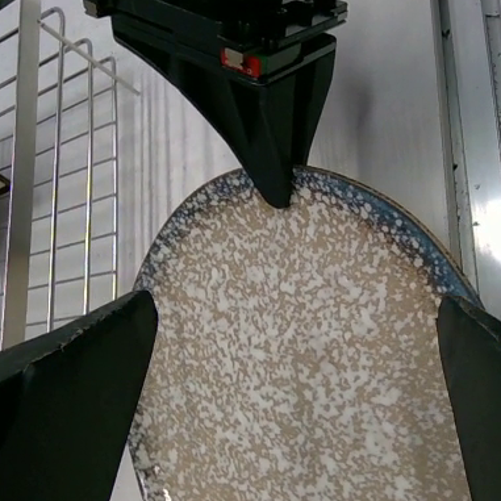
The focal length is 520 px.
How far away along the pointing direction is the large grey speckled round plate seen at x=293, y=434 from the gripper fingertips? The fingertips would draw even with the large grey speckled round plate seen at x=293, y=434 after a forward move of 23 mm.
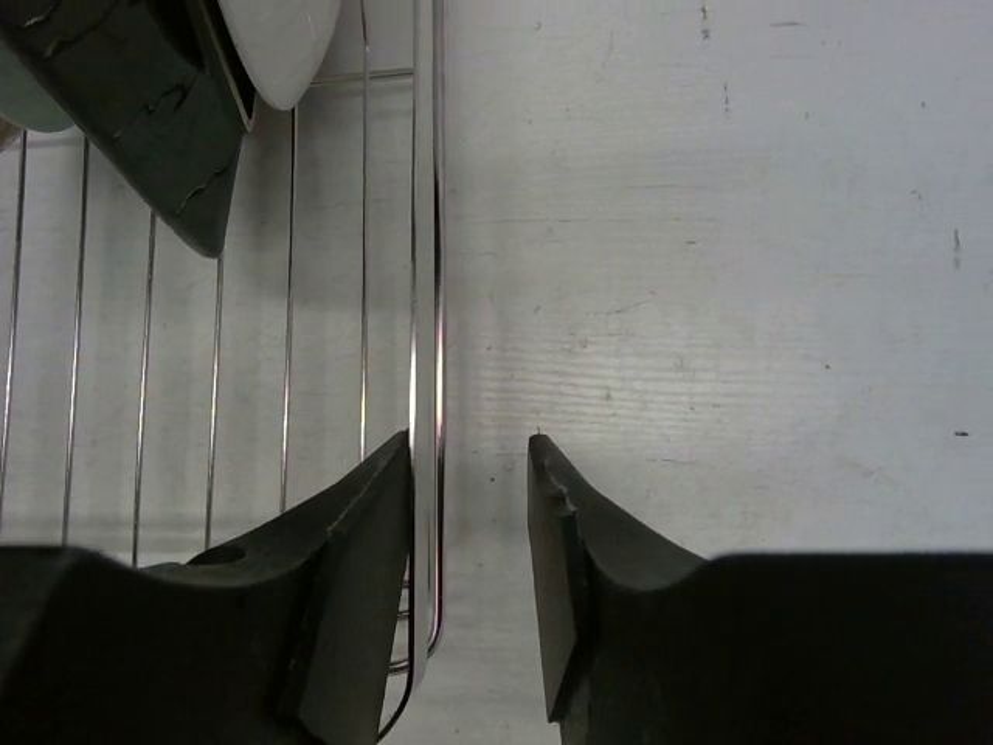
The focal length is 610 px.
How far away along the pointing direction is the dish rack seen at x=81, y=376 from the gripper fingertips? The fingertips would draw even with the dish rack seen at x=81, y=376 after a forward move of 86 mm.
